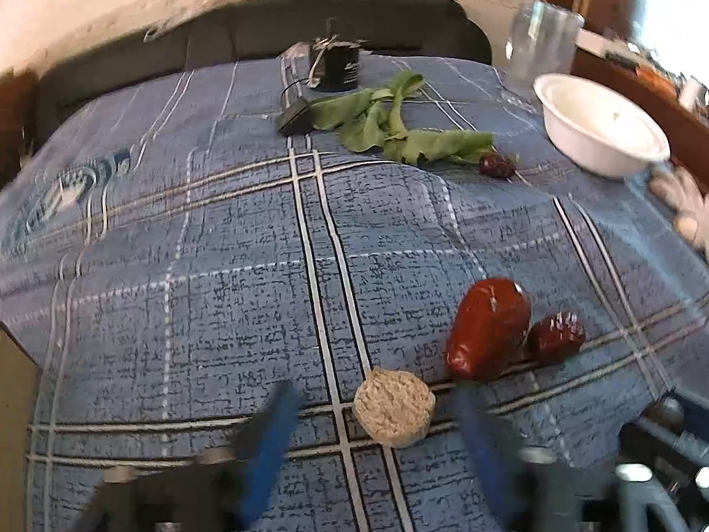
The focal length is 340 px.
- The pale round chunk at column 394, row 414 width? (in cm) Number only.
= 2.7
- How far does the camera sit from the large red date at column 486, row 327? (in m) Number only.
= 0.121
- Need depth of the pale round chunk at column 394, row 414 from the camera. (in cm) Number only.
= 10.7
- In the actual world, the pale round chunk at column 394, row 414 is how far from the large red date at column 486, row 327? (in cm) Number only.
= 4.6
